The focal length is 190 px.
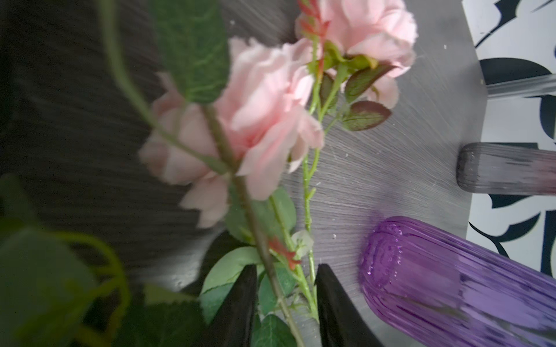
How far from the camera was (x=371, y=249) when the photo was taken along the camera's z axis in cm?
20.3

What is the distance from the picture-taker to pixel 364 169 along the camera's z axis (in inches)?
7.99

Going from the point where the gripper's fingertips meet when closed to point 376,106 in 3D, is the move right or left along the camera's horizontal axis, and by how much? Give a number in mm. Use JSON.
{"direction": "right", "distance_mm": 57}

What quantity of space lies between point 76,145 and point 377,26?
143mm

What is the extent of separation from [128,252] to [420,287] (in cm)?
21.1

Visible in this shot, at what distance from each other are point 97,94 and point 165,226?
0.197ft

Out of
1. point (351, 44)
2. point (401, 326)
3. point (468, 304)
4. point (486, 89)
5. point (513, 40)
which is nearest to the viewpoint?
point (351, 44)

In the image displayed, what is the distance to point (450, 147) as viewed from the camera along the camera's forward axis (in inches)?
15.20

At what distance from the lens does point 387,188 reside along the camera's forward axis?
239 millimetres

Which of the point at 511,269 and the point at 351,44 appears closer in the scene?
the point at 351,44

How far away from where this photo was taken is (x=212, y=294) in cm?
10.6

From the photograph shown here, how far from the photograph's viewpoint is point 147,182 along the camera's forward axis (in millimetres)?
90

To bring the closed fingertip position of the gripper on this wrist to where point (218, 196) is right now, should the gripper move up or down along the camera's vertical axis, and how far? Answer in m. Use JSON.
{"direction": "up", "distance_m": 0.040}

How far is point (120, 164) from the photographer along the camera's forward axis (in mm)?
84

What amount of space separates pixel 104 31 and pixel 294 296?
0.599 ft

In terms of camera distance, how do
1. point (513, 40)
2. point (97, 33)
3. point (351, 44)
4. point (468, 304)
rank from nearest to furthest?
point (97, 33) < point (351, 44) < point (468, 304) < point (513, 40)

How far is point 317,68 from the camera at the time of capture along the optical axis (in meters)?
0.119

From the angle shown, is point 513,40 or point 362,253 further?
point 513,40

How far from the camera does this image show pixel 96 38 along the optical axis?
0.251 feet

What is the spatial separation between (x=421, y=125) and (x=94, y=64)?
0.346 meters

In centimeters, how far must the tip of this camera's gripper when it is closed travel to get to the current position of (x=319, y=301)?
1.9

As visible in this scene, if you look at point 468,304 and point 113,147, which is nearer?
point 113,147

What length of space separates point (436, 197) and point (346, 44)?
367mm

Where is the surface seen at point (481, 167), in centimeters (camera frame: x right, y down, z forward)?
(39.6, 0.4, 39.2)

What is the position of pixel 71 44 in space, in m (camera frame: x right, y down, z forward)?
(-0.081, -0.042, 0.073)

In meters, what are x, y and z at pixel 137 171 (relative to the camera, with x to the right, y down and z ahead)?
(-0.067, 0.002, 0.088)

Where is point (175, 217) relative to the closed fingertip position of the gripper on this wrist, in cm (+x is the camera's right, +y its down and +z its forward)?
(-5.5, -2.6, 0.4)
